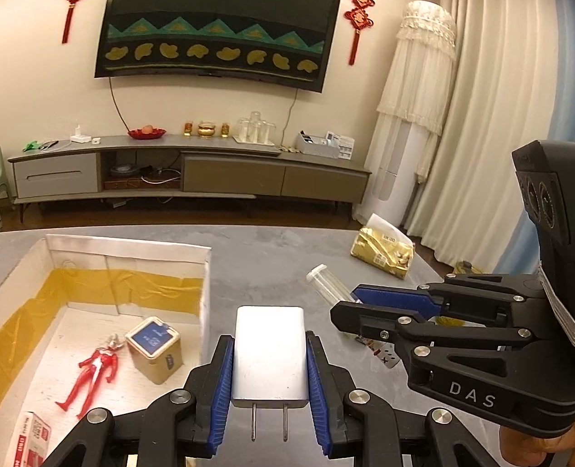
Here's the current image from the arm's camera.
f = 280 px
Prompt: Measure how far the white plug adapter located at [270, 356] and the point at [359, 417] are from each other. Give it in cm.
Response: about 4.5 cm

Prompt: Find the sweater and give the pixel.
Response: no sweater visible

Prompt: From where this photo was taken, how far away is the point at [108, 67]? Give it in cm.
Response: about 115.6 cm

